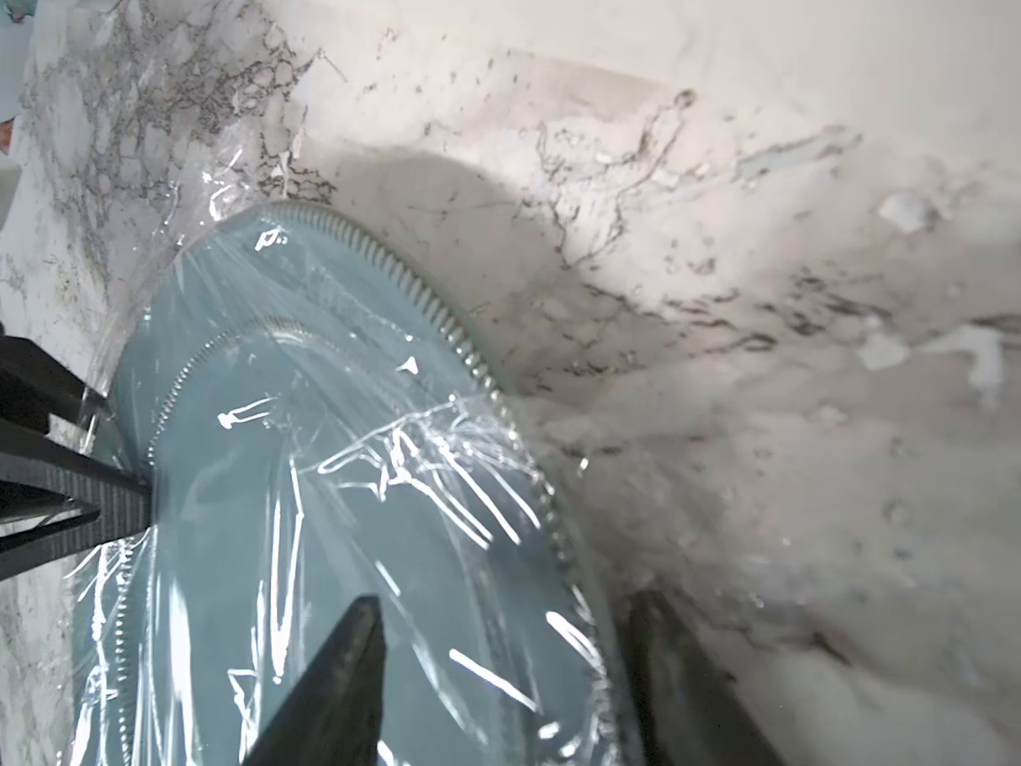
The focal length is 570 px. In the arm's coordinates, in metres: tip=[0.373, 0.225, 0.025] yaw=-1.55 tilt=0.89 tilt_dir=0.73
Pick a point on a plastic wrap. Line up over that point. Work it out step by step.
Plastic wrap: pixel (309, 406)
Where the gripper would land: (523, 618)
Error right in the image ≈ -0.066 m
Error up in the image ≈ 0.035 m
Image right, in the arm's axes = (cos(yaw), sin(yaw)) = (cos(-1.55), sin(-1.55)) = (0.021, -1.000)
Image up, in the arm's axes = (-sin(yaw), cos(yaw)) = (1.000, 0.021)
Move = error right × image right + error up × image up = -0.066 × (0.021, -1.000) + 0.035 × (1.000, 0.021) = (0.034, 0.067) m
Goal = tip + move = (0.373, 0.225) + (0.034, 0.067) = (0.407, 0.292) m
Distance to move = √(0.034² + 0.067²) = 0.075 m
Already lined up (within 0.02 m)? 0.075 ≥ 0.02, so no
